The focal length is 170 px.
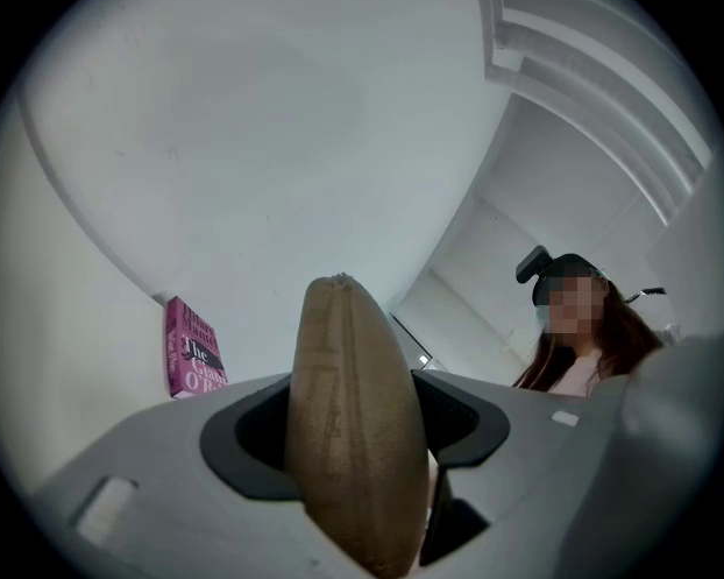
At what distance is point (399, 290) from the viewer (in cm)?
204.3

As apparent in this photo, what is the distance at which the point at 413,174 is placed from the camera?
2.085 feet

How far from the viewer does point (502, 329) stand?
2.411 m

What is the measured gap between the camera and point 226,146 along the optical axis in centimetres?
20.9

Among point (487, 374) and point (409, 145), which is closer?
point (409, 145)

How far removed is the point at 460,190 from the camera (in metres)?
1.108

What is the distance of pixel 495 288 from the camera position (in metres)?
2.259

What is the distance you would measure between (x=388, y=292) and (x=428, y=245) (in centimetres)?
59.8

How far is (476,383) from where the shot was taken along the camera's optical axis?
0.064 m

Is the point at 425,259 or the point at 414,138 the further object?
the point at 425,259

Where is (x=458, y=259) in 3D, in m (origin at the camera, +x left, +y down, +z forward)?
(-1.526, -0.479, 2.577)

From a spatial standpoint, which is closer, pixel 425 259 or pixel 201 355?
pixel 201 355

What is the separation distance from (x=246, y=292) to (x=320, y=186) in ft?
1.263

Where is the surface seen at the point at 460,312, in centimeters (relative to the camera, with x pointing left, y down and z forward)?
(-168.8, 40.3, 278.8)

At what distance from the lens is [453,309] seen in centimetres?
283.1

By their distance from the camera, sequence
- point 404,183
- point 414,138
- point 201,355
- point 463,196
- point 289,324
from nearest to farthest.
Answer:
point 201,355 → point 414,138 → point 404,183 → point 289,324 → point 463,196

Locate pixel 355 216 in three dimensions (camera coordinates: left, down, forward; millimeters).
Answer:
(23, -264, 603)

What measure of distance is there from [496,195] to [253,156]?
242.0 cm

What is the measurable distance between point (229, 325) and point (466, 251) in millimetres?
2855

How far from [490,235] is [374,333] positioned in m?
2.656

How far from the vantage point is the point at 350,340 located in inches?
2.98

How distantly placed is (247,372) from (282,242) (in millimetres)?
856

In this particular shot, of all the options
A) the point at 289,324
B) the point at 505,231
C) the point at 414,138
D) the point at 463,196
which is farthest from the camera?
the point at 505,231
